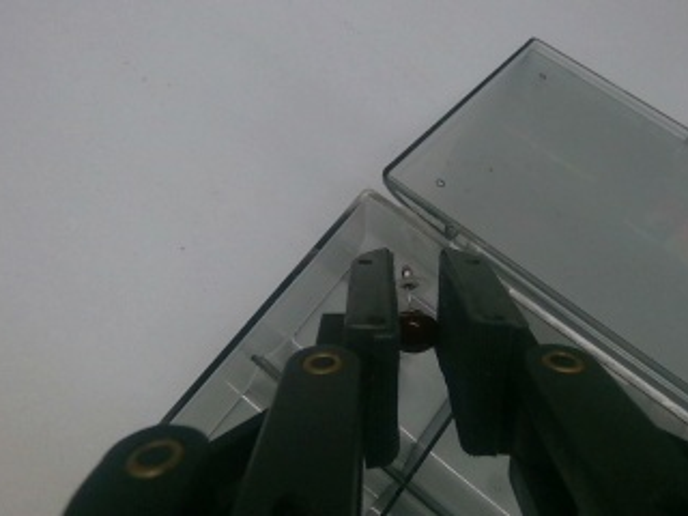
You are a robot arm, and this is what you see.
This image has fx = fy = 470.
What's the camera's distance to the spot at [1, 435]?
approx. 16.4 cm

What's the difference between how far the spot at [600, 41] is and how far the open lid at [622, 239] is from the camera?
approx. 2.8 cm

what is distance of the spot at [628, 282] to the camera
approx. 16.9 cm

